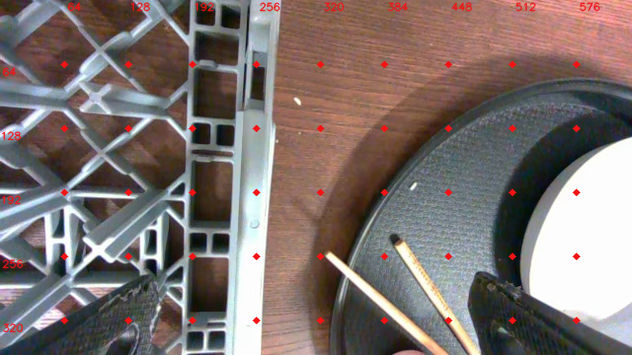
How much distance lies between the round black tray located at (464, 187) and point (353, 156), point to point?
90 mm.
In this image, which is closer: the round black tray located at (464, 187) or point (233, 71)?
Point (233, 71).
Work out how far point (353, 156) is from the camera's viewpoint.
226 mm.
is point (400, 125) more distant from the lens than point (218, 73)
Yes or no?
Yes.
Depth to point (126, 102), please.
131 mm.
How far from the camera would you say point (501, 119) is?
238 mm.
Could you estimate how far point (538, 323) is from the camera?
66 mm.
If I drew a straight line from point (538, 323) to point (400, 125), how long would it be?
176 mm.
